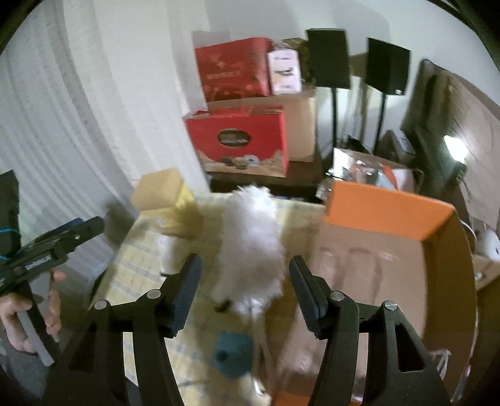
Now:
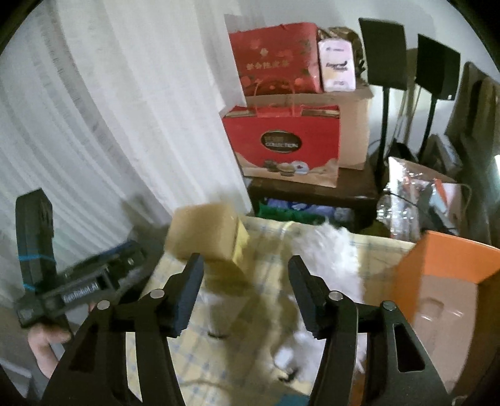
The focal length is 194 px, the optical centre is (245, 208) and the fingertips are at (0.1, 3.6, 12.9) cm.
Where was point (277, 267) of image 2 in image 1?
[219, 225]
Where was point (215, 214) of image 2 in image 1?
[166, 175]
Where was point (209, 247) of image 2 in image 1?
[159, 195]
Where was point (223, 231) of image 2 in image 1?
[168, 183]
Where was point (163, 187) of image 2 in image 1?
[135, 171]
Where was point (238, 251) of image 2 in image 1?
[181, 201]
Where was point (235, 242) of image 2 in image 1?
[178, 194]
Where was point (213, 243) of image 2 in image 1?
[162, 192]
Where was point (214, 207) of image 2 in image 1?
[165, 171]
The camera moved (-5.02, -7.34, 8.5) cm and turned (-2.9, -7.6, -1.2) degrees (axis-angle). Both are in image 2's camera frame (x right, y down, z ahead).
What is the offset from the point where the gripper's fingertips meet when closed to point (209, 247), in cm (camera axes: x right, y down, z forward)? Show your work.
Same point in image 1: (159, 195)
Lens distortion: small
With the camera's turn undone = (159, 195) rotated by (2.9, 7.6, 1.2) degrees = (188, 184)
Parallax in y = 184 - 247 = -63 px
Pixels from centre = 184 - 208 = -24 px
Depth = (focal length * move down - pixels from centre * move ahead) / parallax = (194 * (-7.34) - (-24) * 8.5) / (-63) = (-1423.96 - (-204)) / (-63) = -1219.96 / (-63) = 19.4 cm
Right of the camera: about -3.7 cm
Down from the camera: about 4.1 cm
Offset = (right, down, depth) - fingertips = (-3.7, 4.1, 19.4) - (0.1, 3.6, 12.9) = (-3.8, 0.5, 6.5) cm
Between the fingers? no
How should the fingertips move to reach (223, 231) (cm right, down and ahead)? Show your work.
Same point in image 1: (168, 183)
Lens distortion: small
With the camera's turn undone = (168, 183) rotated by (2.9, 7.6, 1.2) degrees = (197, 173)
Parallax in y = 173 - 231 = -58 px
Pixels from centre = 173 - 208 = -35 px
Depth = (focal length * move down - pixels from centre * move ahead) / parallax = (194 * (-7.34) - (-35) * 8.5) / (-58) = (-1423.96 - (-297.5)) / (-58) = -1126.46 / (-58) = 19.4 cm
Right of the camera = (x - centre x) * depth / focal length = (223 - 245) * 19.4 / 194 = -2.2 cm
Down from the camera = (y - centre y) * depth / focal length = (231 - 208) * 19.4 / 194 = 2.3 cm
Offset = (right, down, depth) - fingertips = (-2.2, 2.3, 19.4) - (0.1, 3.6, 12.9) = (-2.3, -1.3, 6.5) cm
Between the fingers? no
